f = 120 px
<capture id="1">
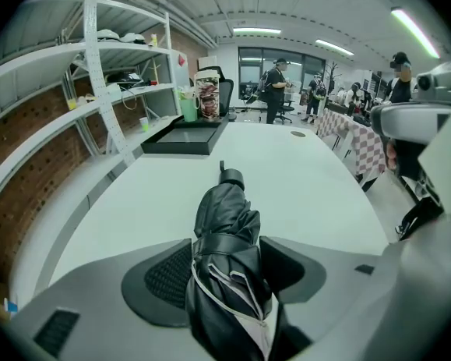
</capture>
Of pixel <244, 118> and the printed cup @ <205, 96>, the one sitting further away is pixel <244, 118>.
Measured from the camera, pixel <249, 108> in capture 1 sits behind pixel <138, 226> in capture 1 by 4162 mm.
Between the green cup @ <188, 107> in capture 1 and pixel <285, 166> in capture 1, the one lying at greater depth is the green cup @ <188, 107> in capture 1.
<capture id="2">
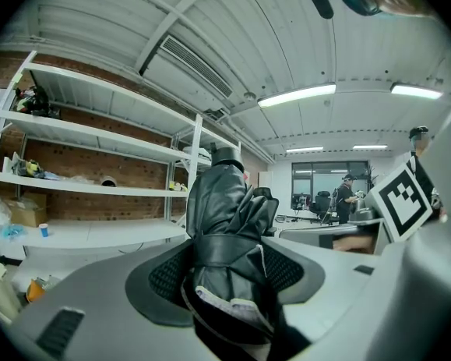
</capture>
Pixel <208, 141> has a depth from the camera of 1858 mm.
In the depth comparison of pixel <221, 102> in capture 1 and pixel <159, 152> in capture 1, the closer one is pixel <159, 152> in capture 1.
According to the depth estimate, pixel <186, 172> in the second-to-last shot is 245 mm from the camera.
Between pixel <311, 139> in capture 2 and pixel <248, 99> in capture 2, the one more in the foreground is pixel <248, 99> in capture 2.
